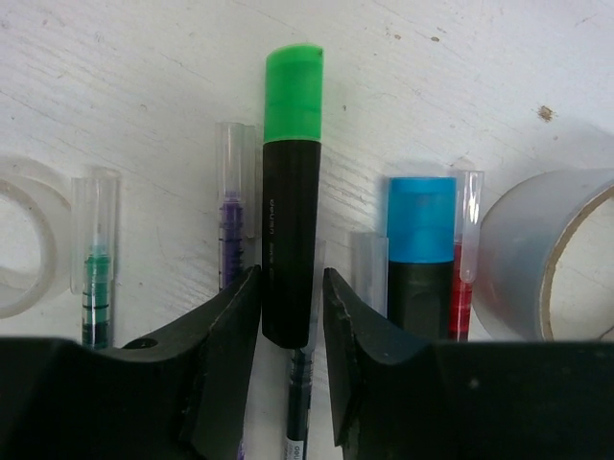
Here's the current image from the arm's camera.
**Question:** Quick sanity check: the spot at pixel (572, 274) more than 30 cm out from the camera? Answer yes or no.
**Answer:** No.

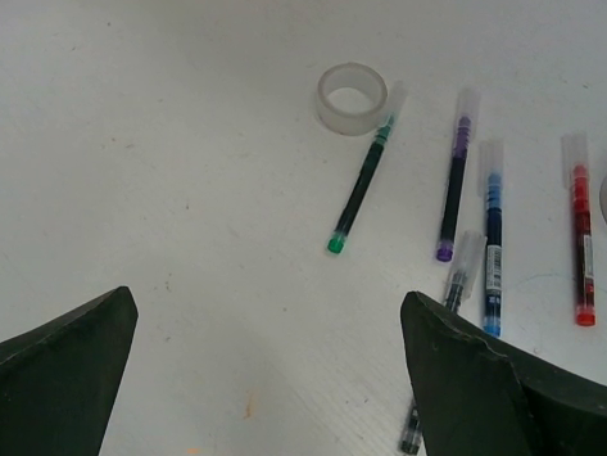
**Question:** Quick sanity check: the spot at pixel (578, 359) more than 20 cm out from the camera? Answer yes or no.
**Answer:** Yes.

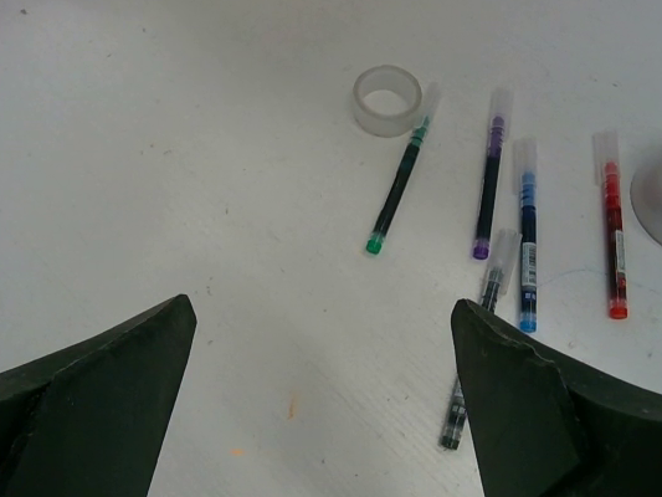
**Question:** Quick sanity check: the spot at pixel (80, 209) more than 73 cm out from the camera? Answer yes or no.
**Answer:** No.

